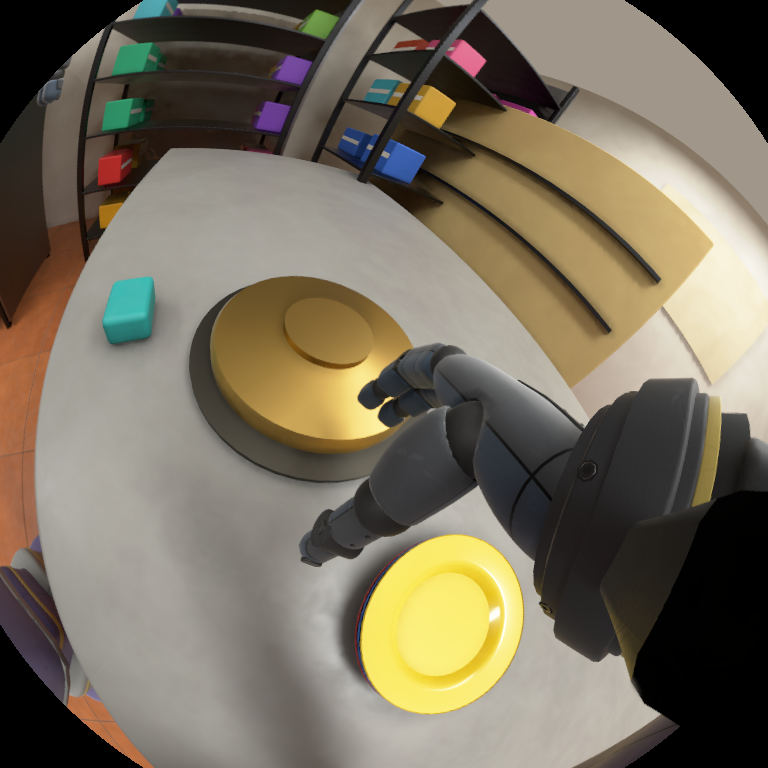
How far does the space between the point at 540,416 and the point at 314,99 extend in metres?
3.246

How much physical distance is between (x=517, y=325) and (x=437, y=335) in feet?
1.400

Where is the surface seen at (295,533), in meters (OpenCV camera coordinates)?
(-0.076, 0.128, 0.202)

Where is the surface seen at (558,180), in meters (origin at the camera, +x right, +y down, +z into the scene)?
(0.868, -1.012, 0.891)

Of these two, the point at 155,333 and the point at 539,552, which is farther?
the point at 155,333

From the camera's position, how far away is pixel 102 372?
0.179 metres

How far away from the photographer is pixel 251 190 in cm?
57.2

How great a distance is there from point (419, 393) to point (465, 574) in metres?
0.207

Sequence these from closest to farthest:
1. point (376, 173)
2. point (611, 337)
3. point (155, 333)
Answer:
point (155, 333)
point (611, 337)
point (376, 173)

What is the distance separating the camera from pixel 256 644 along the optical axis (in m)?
0.126

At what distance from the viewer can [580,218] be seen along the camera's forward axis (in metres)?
0.880

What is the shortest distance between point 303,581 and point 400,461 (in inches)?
7.44

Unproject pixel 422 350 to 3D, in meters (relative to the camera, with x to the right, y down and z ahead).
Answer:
(0.019, -0.017, 0.135)

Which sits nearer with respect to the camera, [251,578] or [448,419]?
[448,419]

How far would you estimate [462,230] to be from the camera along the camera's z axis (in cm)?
141.6

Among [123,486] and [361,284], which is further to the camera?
[361,284]

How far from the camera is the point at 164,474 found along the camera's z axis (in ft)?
0.567

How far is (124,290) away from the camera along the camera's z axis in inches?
7.85

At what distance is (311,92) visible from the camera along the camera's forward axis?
1.473m

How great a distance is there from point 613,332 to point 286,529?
53.13 inches

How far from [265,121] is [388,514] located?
225.9cm

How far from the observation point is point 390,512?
0.253 ft

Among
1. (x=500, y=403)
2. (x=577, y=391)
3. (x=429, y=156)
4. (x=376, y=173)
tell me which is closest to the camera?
(x=500, y=403)
